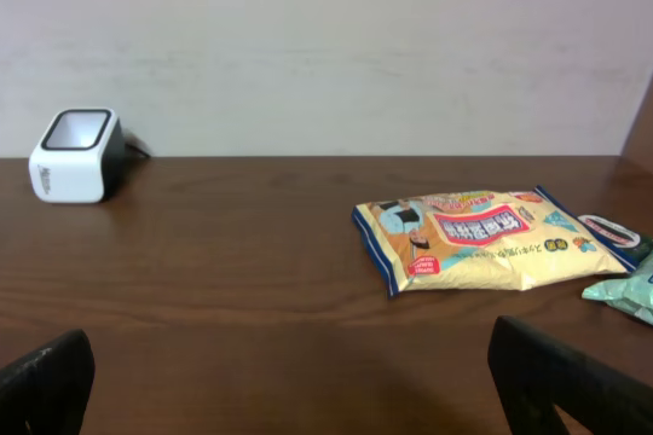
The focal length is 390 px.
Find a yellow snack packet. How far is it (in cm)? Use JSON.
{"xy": [481, 239], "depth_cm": 36.4}
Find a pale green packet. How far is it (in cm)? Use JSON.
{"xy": [637, 295], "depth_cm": 31.7}
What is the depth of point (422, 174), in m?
0.56
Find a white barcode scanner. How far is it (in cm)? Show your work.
Pixel: (79, 156)
Edge pixels: (32, 155), (123, 155)
Size in the image = 123 - 32 = 91 px
True size ≈ 10.9 cm
Depth = focal length · true size / size in the image = 390 · 10.9 / 91 = 46.7 cm
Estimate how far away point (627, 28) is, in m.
0.53
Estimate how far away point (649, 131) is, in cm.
57.1
